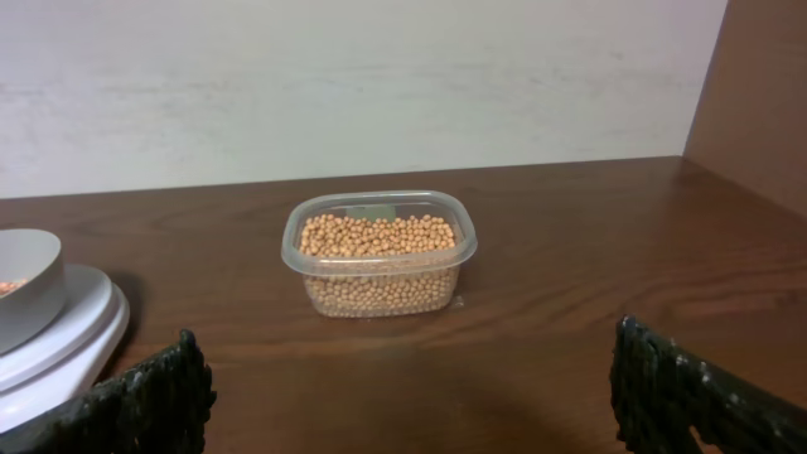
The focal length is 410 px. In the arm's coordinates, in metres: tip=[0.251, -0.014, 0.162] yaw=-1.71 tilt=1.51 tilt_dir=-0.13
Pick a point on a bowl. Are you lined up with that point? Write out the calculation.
Bowl: pixel (32, 304)
Where the gripper would land if it went straight down: below the image
Gap right in the image ≈ -0.256 m
Gap up in the image ≈ 0.151 m
Image right, in the arm's axes = (cos(yaw), sin(yaw)) = (cos(-1.71), sin(-1.71)) = (-0.139, -0.990)
Image up, in the arm's axes = (-sin(yaw), cos(yaw)) = (0.990, -0.139)
Move = gap right × image right + gap up × image up = -0.256 × (-0.139, -0.990) + 0.151 × (0.990, -0.139) = (0.185, 0.232) m
Goal = tip + move = (0.251, -0.014) + (0.185, 0.232) = (0.436, 0.218) m
Length of the move = √(0.185² + 0.232²) = 0.297 m
Lined up (within 0.02 m)? 0.297 ≥ 0.02, so no
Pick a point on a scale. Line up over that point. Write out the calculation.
Scale: pixel (52, 367)
Where the gripper would land if it went straight down: below the image
Gap right in the image ≈ -0.247 m
Gap up in the image ≈ 0.134 m
Image right, in the arm's axes = (cos(yaw), sin(yaw)) = (cos(-1.71), sin(-1.71)) = (-0.139, -0.990)
Image up, in the arm's axes = (-sin(yaw), cos(yaw)) = (0.990, -0.139)
Move = gap right × image right + gap up × image up = -0.247 × (-0.139, -0.990) + 0.134 × (0.990, -0.139) = (0.167, 0.226) m
Goal = tip + move = (0.251, -0.014) + (0.167, 0.226) = (0.418, 0.212) m
Length of the move = √(0.167² + 0.226²) = 0.281 m
Lined up before the move (within 0.02 m)? 0.281 ≥ 0.02, so no
